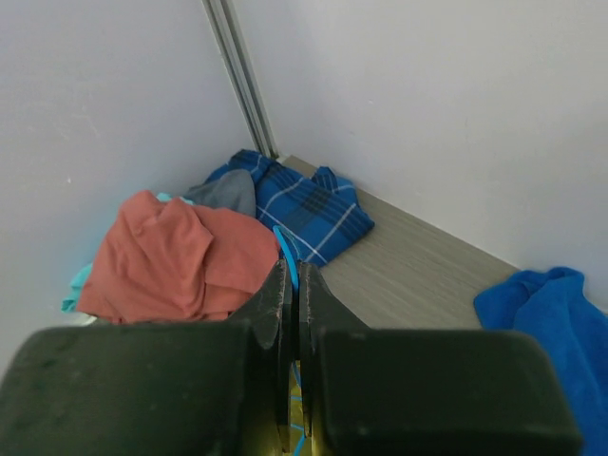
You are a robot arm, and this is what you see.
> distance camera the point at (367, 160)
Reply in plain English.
Looks like 54.5 cm.
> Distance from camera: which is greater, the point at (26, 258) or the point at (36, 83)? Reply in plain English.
The point at (26, 258) sits farther back.
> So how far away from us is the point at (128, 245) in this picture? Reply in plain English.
Around 45.9 cm.
